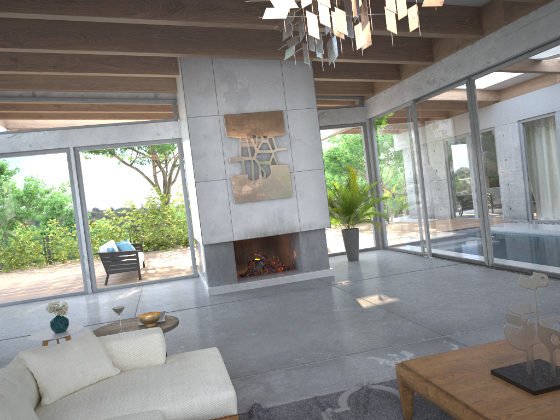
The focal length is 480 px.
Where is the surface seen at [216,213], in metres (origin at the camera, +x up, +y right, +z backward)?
(-0.05, -0.96, -7.31)

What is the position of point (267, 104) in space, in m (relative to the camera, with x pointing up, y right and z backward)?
(1.63, -0.20, -7.49)

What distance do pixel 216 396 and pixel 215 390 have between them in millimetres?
49

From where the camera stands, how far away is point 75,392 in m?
3.01

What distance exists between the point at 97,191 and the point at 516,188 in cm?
696

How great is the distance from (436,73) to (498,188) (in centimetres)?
210

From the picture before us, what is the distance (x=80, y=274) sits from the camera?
8.87 metres

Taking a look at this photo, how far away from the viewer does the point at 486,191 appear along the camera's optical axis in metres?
6.90

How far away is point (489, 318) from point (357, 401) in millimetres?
2083

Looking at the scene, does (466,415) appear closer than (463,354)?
Yes

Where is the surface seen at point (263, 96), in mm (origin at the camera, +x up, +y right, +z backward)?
(1749, -249, -7474)

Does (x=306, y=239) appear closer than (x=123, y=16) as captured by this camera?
No

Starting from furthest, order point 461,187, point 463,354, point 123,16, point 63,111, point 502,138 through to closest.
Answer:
point 63,111 → point 461,187 → point 502,138 → point 123,16 → point 463,354

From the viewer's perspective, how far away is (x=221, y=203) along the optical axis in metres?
7.33

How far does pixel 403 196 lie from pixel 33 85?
22.3 feet

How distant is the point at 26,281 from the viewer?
8.66 metres

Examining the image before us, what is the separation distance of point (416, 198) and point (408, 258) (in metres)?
1.08

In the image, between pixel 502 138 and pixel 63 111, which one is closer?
pixel 502 138

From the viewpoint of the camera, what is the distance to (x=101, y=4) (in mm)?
5229

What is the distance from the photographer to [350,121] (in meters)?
10.0

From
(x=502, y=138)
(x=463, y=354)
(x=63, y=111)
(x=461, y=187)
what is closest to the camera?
(x=463, y=354)

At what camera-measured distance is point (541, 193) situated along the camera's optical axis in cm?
592

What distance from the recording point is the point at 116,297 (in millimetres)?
8064
